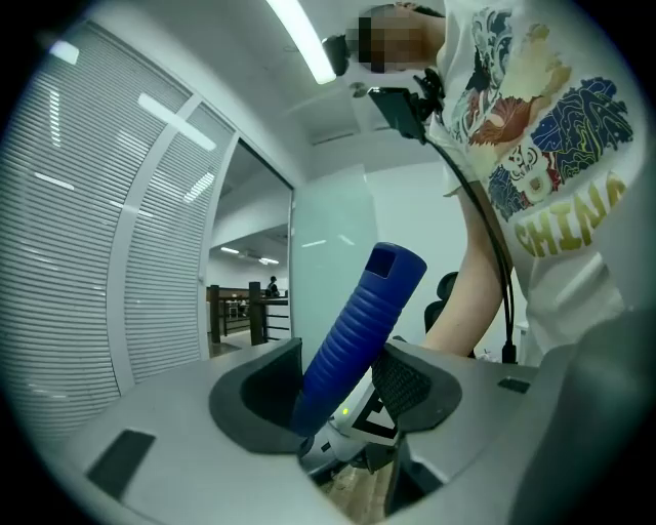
The range from the camera to the surface at column 194, row 298 is 2.3 ft.
The estimated depth of the surface at column 293, row 213 from the camera is 5.9 ft.
The surface at column 312, row 310 appears at a camera distance of 5.2 ft.
Of the pair the surface at column 302, row 290 and the surface at column 269, row 198, the one farther out is the surface at column 269, row 198.
The range from the camera to the surface at column 417, row 336 is 4.5 ft.
By my estimate, the surface at column 260, row 298 is 8.2 ft from the camera.
